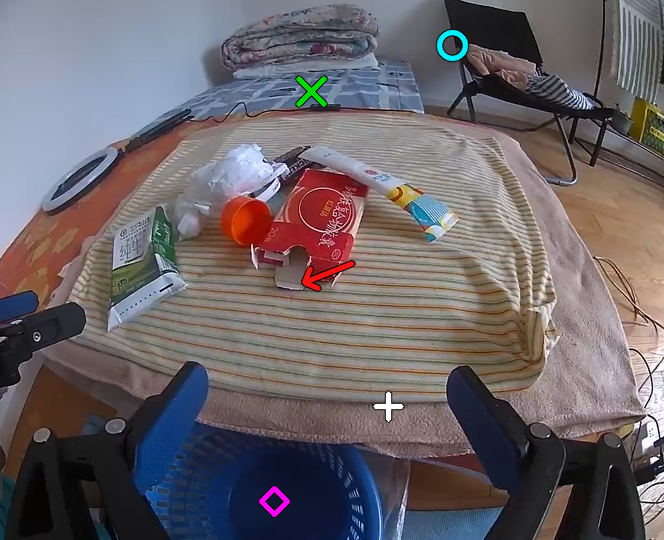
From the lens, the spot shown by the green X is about 0.84 meters away.
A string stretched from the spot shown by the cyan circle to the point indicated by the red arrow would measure 1.82 meters.
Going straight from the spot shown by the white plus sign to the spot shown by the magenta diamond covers 0.33 meters.
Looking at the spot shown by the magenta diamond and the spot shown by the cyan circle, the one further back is the spot shown by the cyan circle.
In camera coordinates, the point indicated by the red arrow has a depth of 0.25 meters.
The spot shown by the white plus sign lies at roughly 0.18 meters from the camera.
